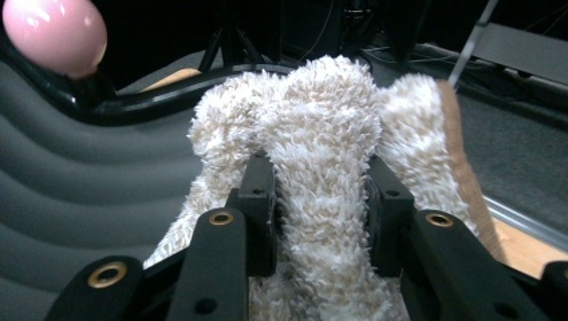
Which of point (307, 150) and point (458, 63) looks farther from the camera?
point (458, 63)

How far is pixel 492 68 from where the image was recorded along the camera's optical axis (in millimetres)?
1669

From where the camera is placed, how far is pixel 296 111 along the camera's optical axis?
9.5 centimetres

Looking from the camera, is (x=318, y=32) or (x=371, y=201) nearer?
(x=371, y=201)

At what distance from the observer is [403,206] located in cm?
7.5

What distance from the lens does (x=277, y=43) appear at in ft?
4.588

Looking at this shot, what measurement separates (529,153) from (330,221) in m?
1.576

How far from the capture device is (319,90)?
100mm

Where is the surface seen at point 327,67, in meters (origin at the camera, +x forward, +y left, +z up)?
(0.106, -0.016, 0.034)

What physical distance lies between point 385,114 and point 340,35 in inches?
57.74

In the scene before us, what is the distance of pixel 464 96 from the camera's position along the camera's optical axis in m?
1.507

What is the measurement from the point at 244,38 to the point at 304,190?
1447 mm

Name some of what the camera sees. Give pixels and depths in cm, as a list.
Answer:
- white fluffy cloth [328, 166]: 8.9 cm

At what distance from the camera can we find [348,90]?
9.9cm

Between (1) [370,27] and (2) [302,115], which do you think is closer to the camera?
(2) [302,115]

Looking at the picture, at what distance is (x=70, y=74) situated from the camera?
117 millimetres

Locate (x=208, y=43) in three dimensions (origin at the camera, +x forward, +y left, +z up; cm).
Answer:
(140.5, 36.4, 56.5)

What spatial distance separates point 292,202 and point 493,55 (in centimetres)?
158.8
